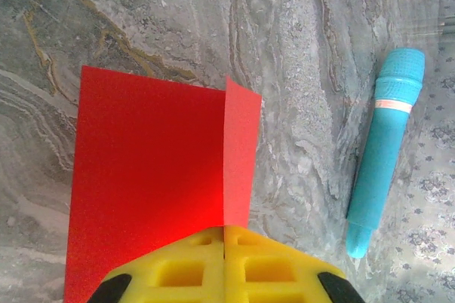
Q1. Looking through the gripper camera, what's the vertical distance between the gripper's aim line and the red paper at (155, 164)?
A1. Up: 0.4 inches.

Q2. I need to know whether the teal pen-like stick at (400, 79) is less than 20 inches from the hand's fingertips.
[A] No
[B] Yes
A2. B

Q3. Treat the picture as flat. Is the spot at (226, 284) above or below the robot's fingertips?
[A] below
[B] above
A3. A

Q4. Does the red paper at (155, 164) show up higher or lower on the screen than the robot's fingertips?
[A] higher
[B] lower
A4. A

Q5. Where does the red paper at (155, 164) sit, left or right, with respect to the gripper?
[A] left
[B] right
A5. A

